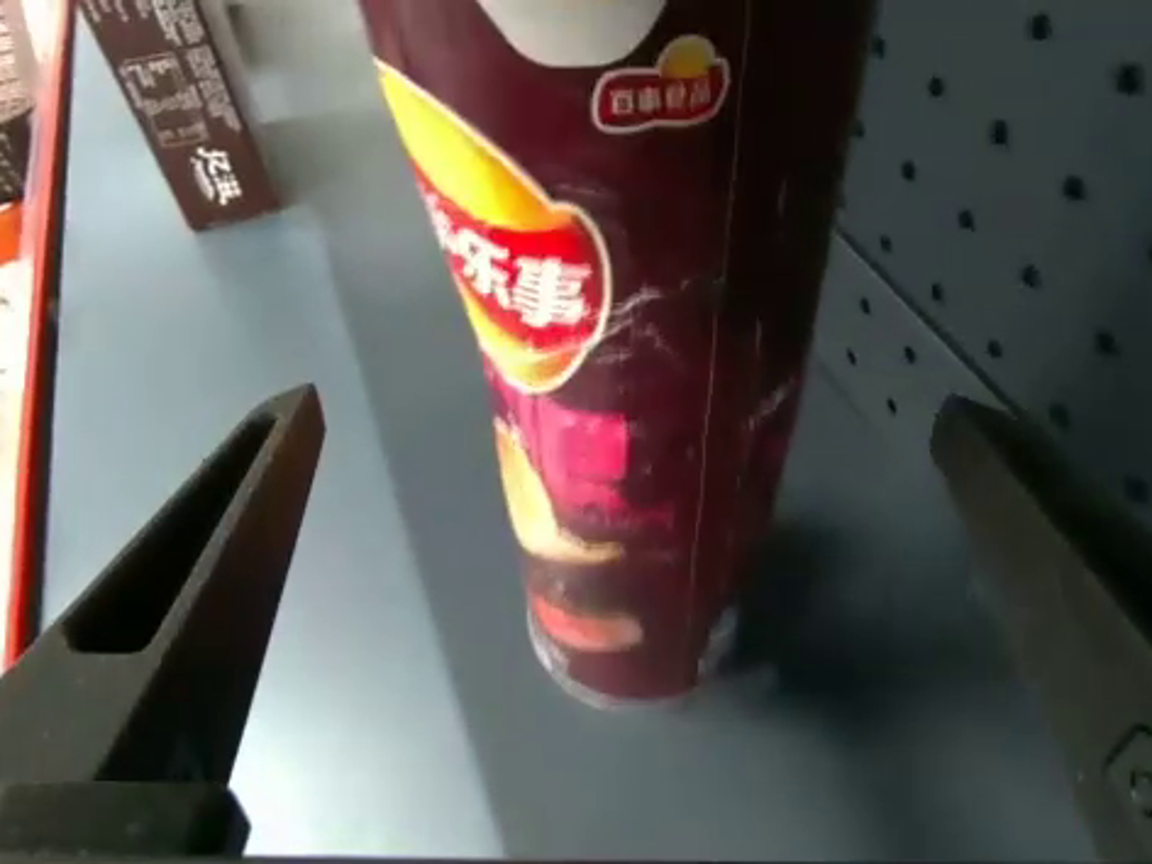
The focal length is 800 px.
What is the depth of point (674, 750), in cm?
24.2
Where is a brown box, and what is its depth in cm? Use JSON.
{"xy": [172, 40], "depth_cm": 32.2}
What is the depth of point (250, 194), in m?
0.38
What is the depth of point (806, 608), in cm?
26.6
